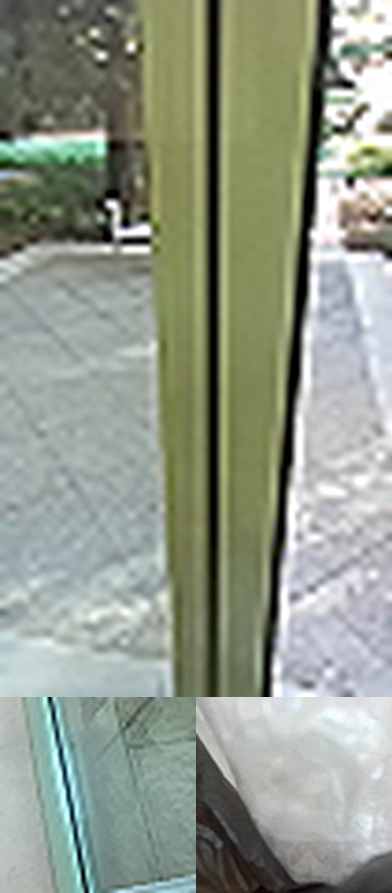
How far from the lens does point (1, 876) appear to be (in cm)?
106.4

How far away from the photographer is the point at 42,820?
1.121 metres

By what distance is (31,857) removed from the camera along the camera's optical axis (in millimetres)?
1098

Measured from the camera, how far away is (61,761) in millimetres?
932

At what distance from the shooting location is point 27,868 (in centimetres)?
108.8

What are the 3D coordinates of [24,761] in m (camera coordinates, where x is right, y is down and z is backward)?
(-0.263, -0.118, -1.169)

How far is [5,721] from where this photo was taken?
119.6 centimetres

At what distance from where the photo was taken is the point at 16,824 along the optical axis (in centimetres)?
111.5

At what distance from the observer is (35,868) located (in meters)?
1.095

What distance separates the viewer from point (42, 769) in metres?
1.058
